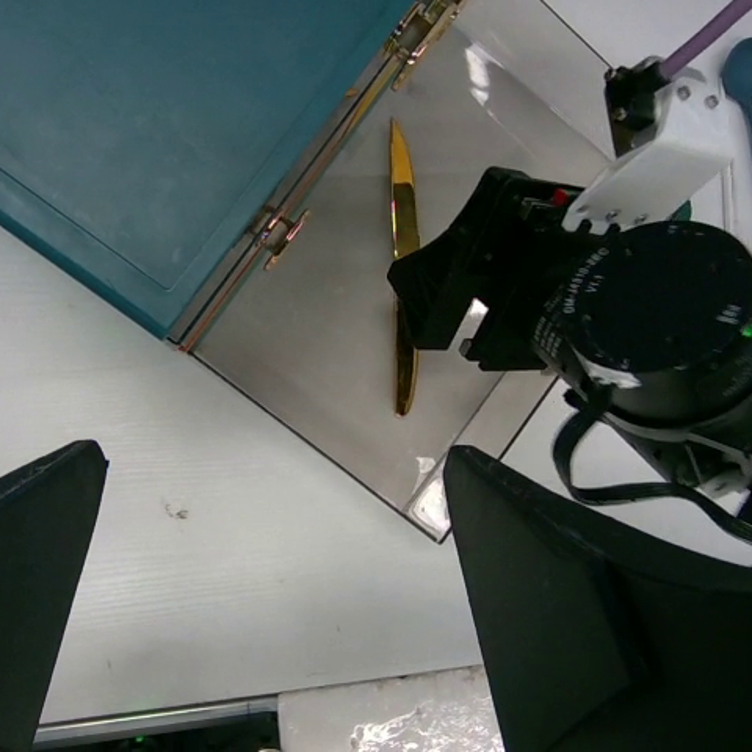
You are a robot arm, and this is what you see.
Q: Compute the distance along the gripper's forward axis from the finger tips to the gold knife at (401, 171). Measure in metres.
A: 0.324 m in the pointing direction.
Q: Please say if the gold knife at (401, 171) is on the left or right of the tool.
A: For the gold knife at (401, 171), it's right.
